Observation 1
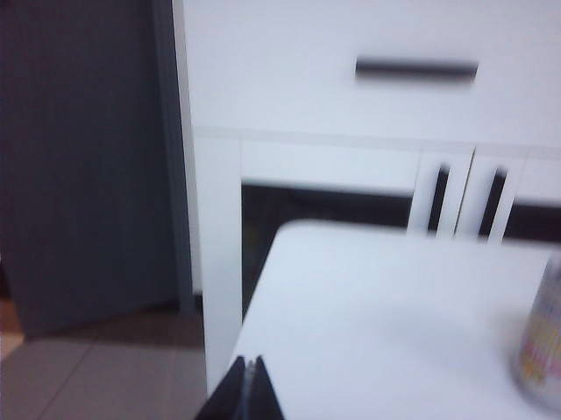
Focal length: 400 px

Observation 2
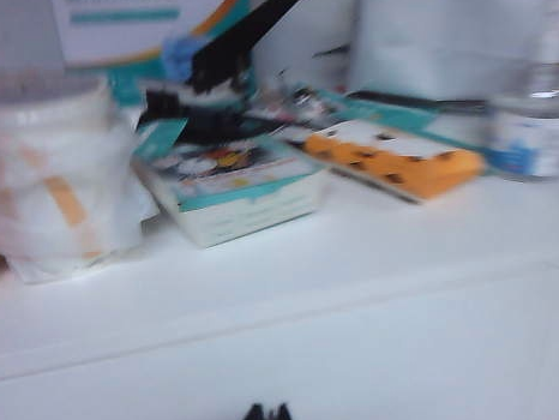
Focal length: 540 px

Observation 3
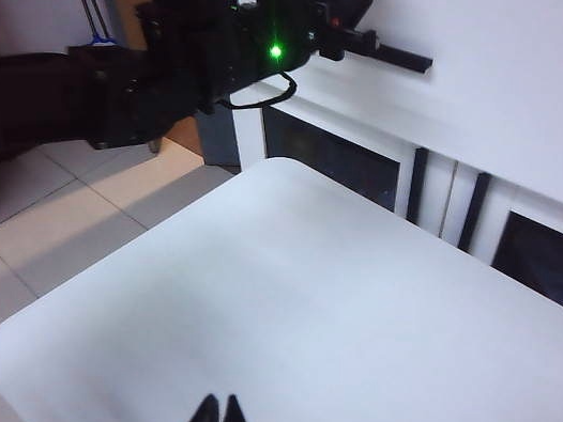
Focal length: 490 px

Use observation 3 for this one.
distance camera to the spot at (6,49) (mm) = 2143
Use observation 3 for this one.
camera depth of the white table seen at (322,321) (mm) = 517
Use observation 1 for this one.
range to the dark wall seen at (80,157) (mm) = 1231
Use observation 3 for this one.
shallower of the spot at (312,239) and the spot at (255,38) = spot at (255,38)
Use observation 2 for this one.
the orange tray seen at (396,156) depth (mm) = 460
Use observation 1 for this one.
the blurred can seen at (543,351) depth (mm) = 291
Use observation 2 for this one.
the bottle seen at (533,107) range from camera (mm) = 466
